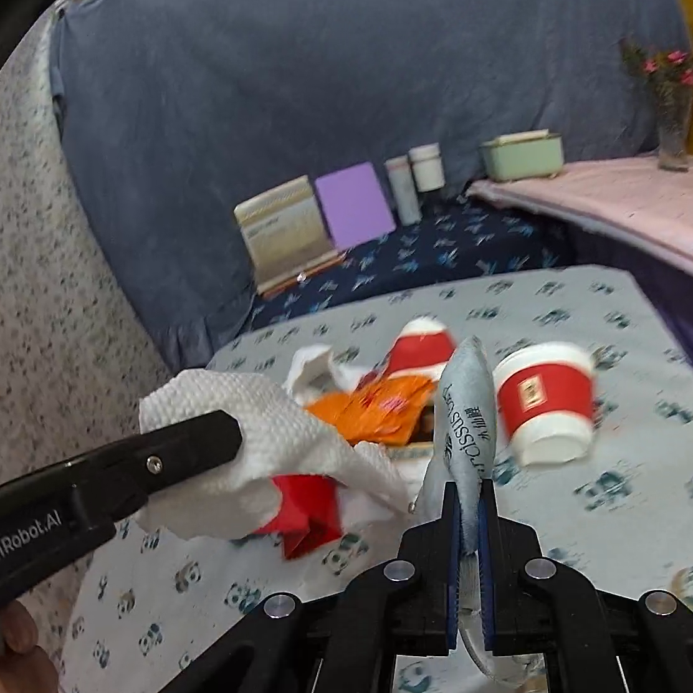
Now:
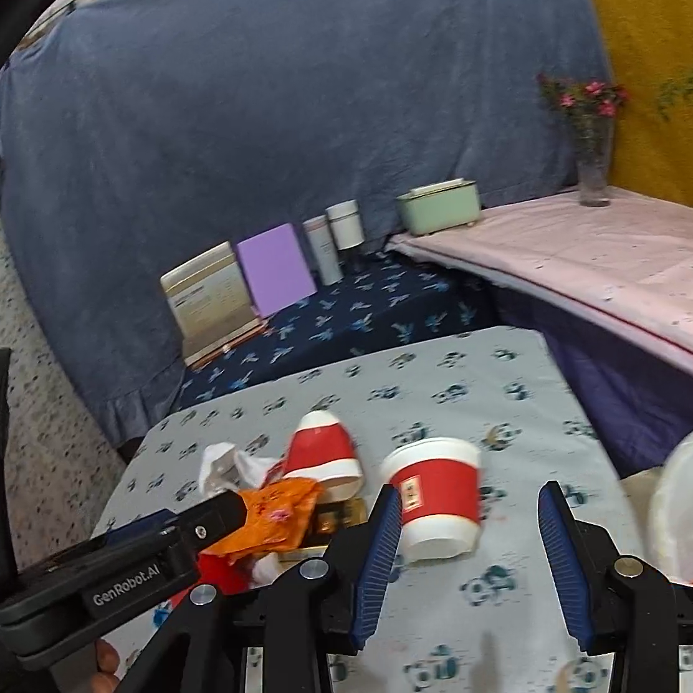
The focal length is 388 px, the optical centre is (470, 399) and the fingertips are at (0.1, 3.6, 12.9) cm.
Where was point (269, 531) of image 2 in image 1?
[380, 419]
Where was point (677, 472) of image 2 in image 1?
out of view
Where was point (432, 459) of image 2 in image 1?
[550, 363]
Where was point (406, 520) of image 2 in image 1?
[527, 416]
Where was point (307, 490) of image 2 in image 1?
[419, 385]
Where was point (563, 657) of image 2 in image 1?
[677, 564]
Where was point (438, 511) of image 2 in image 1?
[562, 408]
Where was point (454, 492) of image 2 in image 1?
[574, 394]
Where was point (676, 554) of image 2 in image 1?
out of view
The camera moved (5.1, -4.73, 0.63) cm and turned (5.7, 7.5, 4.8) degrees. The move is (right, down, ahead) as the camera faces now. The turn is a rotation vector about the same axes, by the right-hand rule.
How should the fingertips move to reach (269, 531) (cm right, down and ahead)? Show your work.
Match in image 1: (380, 419)
Lens distortion: too large to triangulate
Depth ~ 23.2 cm
Right of the camera ~ -14.0 cm
Down from the camera ~ 9.1 cm
Offset = (right, down, depth) - fingertips = (-14.0, 9.1, 23.2) - (0.1, 3.6, 12.9) = (-14.1, 5.5, 10.3) cm
Between the fingers? no
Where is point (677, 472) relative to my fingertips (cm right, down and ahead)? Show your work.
Match in image 1: out of view, so can't triangulate
Depth ~ 27.0 cm
Right of the camera ~ 16.3 cm
Down from the camera ~ 5.7 cm
Offset = (right, down, depth) - fingertips = (16.3, 5.7, 27.0) - (0.1, 3.6, 12.9) = (16.2, 2.1, 14.1) cm
Between the fingers? no
